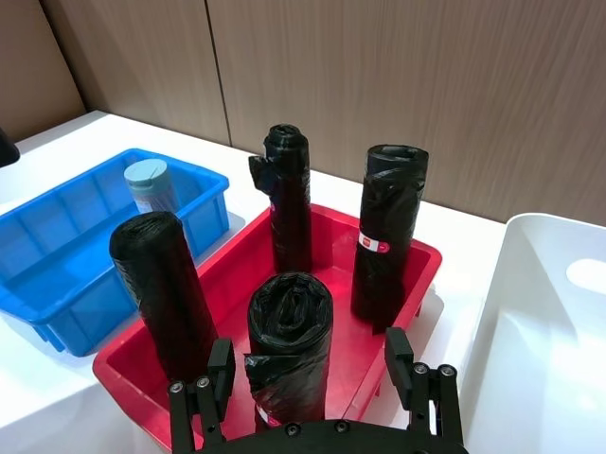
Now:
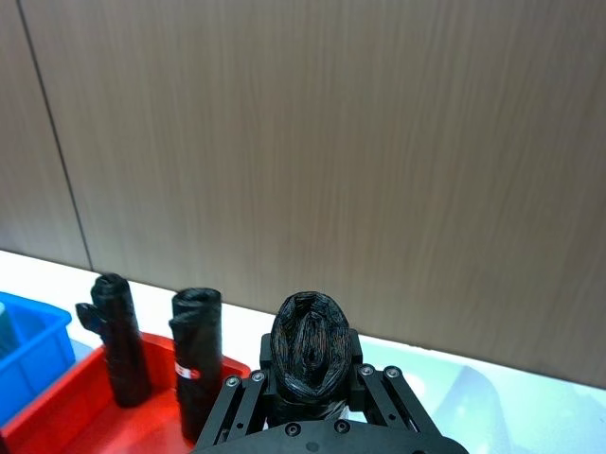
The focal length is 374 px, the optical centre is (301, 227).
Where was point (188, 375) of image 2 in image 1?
[376, 247]
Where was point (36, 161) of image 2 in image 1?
[180, 17]
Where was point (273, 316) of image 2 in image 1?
[433, 206]
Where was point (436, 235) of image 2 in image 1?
out of view
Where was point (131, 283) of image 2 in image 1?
hidden
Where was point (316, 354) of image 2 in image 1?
moved
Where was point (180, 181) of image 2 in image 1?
[345, 31]
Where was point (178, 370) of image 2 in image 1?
[363, 241]
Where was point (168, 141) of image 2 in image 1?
out of view
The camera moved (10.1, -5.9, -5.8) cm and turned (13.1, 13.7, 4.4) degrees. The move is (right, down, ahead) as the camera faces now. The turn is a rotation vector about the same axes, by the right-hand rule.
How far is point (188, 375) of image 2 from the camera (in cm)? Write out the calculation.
Match in image 1: (376, 247)
Lens distortion: small
Corrected for the turn = (376, 247) rotated by (-13.1, -13.7, -4.4) degrees = (291, 332)
Shift in x = 291 − 188 = 103 px
Pixels from centre = 291 − 301 = -10 px
Depth = (focal length × move right − pixels from centre × move ahead) ÷ shift = (374 × 10.1 − (-10) × (-5.8)) ÷ 103 = (3777.4 − 58) ÷ 103 = 3719.4 ÷ 103 = 36.1 cm
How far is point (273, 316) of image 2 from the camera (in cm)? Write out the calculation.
Match in image 1: (433, 206)
Lens distortion: small
Corrected for the turn = (433, 206) rotated by (-13.1, -13.7, -4.4) degrees = (341, 285)
Shift in x = 341 − 273 = 68 px
Pixels from centre = 341 − 301 = 40 px
Depth = (focal length × move right − pixels from centre × move ahead) ÷ shift = (374 × 10.1 − 40 × (-5.8)) ÷ 68 = (3777.4 − (-232)) ÷ 68 = 4009.4 ÷ 68 = 59.0 cm
